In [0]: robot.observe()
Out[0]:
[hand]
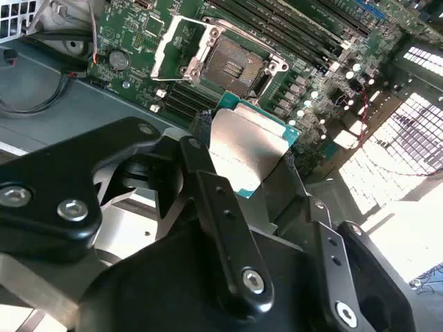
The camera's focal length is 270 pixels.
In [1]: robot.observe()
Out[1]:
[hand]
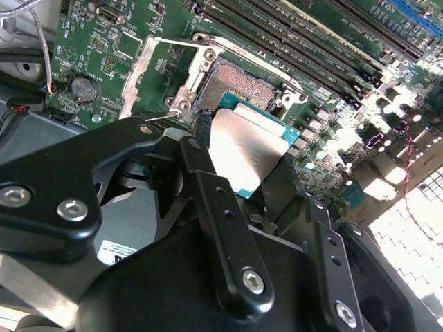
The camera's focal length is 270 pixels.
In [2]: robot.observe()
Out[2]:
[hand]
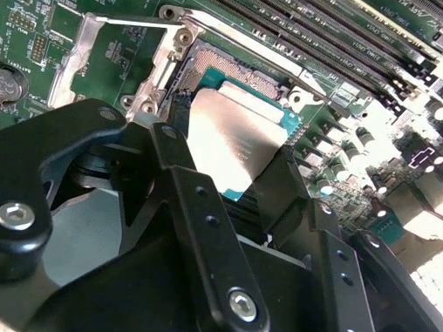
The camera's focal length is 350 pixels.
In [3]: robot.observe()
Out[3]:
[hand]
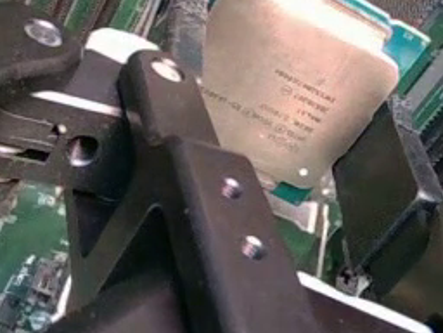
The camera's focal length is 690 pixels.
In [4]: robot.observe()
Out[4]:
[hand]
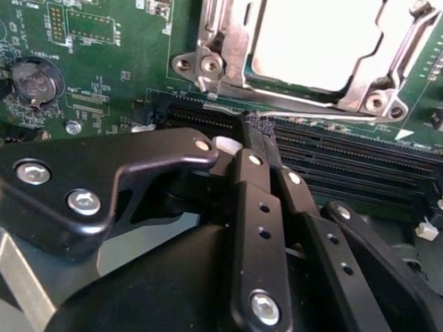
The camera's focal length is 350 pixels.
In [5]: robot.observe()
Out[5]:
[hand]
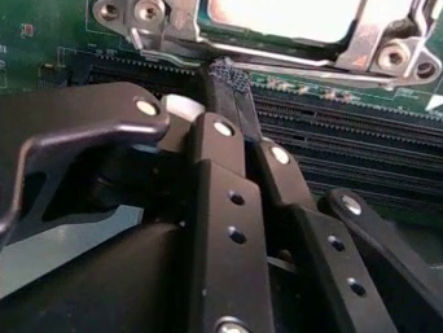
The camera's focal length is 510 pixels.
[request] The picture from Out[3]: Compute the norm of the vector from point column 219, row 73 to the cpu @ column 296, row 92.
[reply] About 1.7 cm.
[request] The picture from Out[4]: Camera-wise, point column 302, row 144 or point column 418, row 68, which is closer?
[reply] Looks like point column 418, row 68.
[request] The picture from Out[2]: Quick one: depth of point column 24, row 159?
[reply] 7.5 cm from the camera.
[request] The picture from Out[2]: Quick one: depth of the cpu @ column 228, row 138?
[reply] Roughly 15.4 cm.
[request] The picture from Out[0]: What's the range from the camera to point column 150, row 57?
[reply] I'd say 29.4 cm.
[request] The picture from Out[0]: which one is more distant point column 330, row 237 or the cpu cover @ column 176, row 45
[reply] The cpu cover @ column 176, row 45 is the farther one.
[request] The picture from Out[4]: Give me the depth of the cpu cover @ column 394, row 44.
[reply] I'd estimate 12.8 cm.
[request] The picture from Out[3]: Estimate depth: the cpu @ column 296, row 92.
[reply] Its depth is about 14.3 cm.
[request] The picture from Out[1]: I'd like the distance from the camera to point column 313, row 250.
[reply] About 9.1 cm from the camera.
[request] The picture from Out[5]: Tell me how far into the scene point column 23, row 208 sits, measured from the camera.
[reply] Roughly 9.4 cm from the viewpoint.
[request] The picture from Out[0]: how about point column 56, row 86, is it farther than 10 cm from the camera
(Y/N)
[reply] Y
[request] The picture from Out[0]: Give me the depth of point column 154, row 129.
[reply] About 11.0 cm from the camera.
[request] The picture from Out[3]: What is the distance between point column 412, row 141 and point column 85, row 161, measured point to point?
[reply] Estimated: 6.6 cm.
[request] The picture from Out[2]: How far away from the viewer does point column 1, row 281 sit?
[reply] Depth: 6.0 cm.
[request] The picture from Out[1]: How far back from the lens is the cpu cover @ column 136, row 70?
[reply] Close to 15.5 cm.
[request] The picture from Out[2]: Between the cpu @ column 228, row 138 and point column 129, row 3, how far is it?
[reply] That's roughly 8.6 cm.
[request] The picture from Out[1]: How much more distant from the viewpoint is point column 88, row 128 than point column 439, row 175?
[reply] Just about 3.3 cm.
